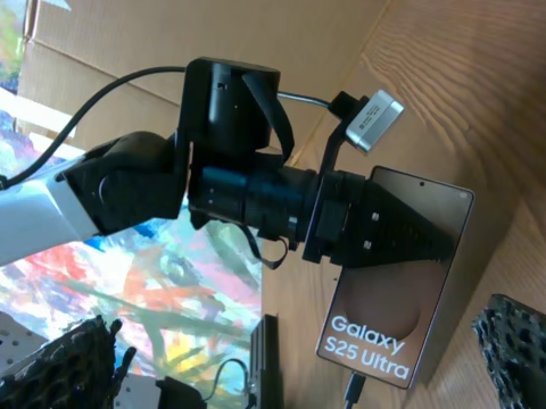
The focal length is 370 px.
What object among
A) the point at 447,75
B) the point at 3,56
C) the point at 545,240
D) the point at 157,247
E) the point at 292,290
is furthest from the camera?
the point at 157,247

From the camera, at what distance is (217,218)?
0.967ft

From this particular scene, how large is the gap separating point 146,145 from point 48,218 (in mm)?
87

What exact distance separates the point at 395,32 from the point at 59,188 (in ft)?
1.864

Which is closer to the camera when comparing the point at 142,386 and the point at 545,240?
the point at 545,240

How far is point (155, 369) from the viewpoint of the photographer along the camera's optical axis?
1.338 m

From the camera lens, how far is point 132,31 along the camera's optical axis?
2.364 feet

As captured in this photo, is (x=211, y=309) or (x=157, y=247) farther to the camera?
(x=211, y=309)

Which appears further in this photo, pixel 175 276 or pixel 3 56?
pixel 175 276

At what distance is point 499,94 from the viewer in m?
0.322

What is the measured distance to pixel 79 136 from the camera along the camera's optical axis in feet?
2.748

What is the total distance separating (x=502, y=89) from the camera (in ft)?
1.057

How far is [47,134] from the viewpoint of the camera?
0.838 meters

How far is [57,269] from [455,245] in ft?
3.711

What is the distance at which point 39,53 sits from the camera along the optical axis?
2.448 feet

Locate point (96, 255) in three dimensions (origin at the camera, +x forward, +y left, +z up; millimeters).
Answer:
(1057, 500, -144)

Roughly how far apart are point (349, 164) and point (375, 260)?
1.112 feet

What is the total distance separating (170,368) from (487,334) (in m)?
1.427

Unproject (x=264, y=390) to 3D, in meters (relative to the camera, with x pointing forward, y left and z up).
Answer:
(0.506, 0.011, -0.255)

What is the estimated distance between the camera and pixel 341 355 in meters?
0.288

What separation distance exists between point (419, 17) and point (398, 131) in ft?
0.680

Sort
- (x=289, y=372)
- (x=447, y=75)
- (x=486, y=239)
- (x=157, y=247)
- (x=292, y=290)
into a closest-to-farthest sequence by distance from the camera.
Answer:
1. (x=486, y=239)
2. (x=447, y=75)
3. (x=289, y=372)
4. (x=292, y=290)
5. (x=157, y=247)

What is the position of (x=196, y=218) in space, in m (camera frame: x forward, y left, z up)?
(0.303, 0.062, -0.012)
